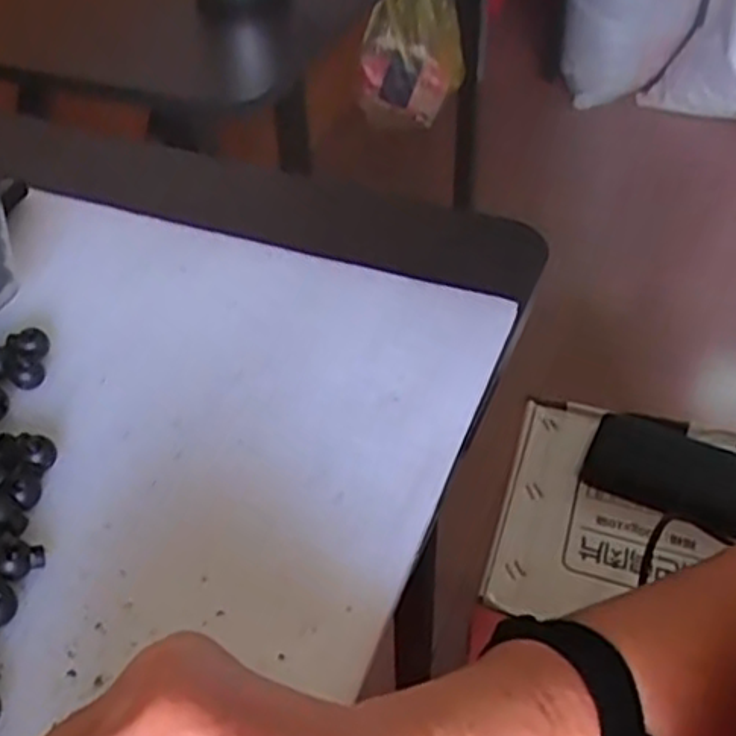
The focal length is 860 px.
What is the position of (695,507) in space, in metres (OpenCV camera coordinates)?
(0.270, 0.115, 0.718)

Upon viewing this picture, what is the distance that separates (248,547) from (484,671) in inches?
4.12

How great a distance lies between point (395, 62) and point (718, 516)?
2.631 ft

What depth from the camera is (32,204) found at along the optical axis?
50.3cm

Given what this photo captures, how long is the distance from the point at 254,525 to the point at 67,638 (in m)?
0.081

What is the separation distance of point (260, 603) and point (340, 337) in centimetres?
14.8

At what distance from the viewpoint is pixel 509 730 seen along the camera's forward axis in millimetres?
268

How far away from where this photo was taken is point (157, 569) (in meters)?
0.333

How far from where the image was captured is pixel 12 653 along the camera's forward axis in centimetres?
31.1

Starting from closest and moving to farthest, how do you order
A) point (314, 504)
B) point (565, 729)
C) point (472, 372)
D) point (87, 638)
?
point (565, 729) → point (87, 638) → point (314, 504) → point (472, 372)

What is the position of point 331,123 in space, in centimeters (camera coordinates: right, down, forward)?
(-5.4, -36.1, 127.0)

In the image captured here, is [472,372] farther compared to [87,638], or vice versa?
[472,372]

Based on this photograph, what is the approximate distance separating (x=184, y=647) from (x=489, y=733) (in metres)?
0.096

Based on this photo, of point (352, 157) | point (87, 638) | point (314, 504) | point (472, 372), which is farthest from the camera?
point (352, 157)

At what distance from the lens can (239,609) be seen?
1.060 ft

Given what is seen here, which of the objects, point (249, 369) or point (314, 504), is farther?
point (249, 369)

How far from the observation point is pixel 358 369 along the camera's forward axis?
415 mm

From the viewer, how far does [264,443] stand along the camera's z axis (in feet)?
1.259

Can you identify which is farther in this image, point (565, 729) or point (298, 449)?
point (298, 449)

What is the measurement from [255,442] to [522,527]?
382 mm

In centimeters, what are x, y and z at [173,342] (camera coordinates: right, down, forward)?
(-9.9, -1.3, 43.6)

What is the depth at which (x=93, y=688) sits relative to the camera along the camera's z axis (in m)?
0.303

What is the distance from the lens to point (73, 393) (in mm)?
403
